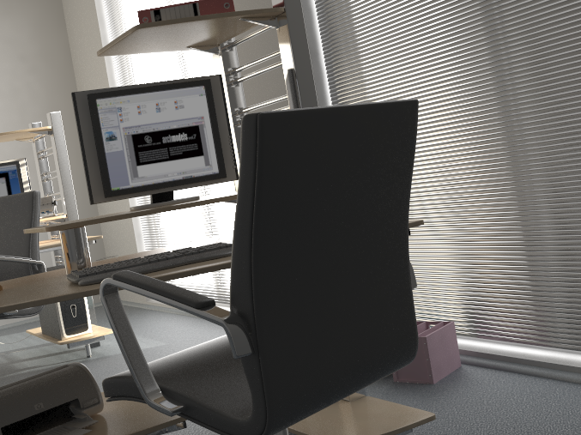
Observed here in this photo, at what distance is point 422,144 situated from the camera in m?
3.41

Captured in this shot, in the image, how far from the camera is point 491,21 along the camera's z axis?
299cm

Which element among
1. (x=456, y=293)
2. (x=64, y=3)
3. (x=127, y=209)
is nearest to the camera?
(x=456, y=293)

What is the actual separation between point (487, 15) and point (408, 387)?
150 centimetres

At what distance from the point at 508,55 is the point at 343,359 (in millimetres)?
1834

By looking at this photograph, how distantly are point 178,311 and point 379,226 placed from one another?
432 cm

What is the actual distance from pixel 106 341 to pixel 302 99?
310 centimetres

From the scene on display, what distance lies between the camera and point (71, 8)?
662cm

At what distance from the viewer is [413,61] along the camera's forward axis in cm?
337

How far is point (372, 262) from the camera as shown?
160cm

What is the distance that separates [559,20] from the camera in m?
2.74

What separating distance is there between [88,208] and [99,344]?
219cm

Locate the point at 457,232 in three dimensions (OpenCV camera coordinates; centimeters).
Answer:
(72, 7, 333)

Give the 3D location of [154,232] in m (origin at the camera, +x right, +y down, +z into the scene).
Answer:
(-1.10, 0.12, 6.07)

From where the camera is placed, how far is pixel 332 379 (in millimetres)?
1501

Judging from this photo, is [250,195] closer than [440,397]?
Yes

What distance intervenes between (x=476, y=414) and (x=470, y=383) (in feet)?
1.19

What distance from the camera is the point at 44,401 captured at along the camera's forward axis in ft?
7.34

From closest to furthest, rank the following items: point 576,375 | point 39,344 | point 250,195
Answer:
point 250,195
point 576,375
point 39,344

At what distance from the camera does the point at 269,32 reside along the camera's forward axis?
4126 millimetres

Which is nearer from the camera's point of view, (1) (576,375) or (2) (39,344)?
(1) (576,375)

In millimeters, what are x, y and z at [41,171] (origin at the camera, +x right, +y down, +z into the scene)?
(-1751, -325, 5262)

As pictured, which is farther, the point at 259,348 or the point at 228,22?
the point at 228,22
